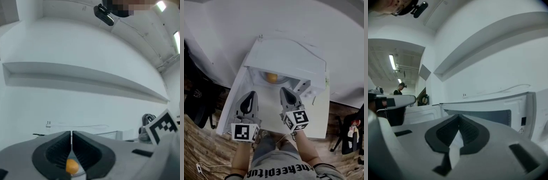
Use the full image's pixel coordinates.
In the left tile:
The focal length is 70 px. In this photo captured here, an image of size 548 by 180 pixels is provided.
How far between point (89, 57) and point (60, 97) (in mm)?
460

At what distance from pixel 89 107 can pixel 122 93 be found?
51.4cm

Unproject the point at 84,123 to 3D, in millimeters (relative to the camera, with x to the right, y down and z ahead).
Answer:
(-33, 277, 527)

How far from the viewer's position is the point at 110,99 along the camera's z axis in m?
0.745

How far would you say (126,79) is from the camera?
2.526 ft

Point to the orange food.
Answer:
(71, 165)

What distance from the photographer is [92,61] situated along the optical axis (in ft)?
1.996

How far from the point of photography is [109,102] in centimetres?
72.0

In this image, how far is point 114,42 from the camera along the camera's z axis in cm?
106.2

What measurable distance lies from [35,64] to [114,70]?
0.716 meters

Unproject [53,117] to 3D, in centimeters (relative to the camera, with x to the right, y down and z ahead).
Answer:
(-27.1, 20.9, 43.6)

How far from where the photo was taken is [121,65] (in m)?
0.801

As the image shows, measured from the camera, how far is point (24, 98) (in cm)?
37.6

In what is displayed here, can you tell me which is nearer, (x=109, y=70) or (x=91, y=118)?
(x=91, y=118)

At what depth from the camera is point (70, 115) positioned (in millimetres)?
501

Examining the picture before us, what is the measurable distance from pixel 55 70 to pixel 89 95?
1.272 ft

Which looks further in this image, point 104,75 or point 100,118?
point 104,75
